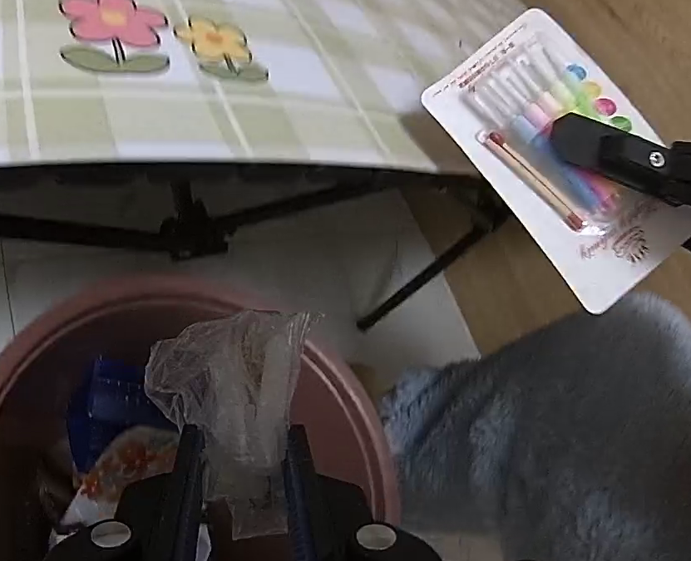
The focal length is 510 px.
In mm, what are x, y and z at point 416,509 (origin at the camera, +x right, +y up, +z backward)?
(72, -205, -431)

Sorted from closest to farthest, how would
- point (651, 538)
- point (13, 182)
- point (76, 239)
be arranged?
point (13, 182)
point (651, 538)
point (76, 239)

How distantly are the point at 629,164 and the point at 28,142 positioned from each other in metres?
0.186

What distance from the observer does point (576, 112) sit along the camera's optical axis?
17.6 centimetres

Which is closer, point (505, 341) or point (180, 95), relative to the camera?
point (180, 95)

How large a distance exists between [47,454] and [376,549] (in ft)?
1.080

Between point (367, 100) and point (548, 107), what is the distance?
79mm

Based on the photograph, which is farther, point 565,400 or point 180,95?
point 565,400

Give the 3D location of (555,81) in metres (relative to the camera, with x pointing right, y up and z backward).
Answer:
(0.085, 0.077, -0.178)

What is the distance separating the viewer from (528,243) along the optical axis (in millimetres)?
880

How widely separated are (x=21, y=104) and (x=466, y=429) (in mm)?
363

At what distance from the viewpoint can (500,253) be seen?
3.047 ft

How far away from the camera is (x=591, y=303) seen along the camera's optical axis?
0.563 feet

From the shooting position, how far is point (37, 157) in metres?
0.111

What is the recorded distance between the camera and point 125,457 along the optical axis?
1.004ft

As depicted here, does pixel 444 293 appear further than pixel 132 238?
Yes

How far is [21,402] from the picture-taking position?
0.234 meters

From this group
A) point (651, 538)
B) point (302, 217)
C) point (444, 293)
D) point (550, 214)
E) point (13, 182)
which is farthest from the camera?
point (444, 293)

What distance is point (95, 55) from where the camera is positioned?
14.1 centimetres

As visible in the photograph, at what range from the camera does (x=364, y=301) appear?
873mm

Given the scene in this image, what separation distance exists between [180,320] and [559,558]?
0.905 ft

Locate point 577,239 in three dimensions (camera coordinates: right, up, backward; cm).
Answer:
(8.7, 1.5, -17.6)

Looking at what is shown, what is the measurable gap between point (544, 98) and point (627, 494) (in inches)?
8.10
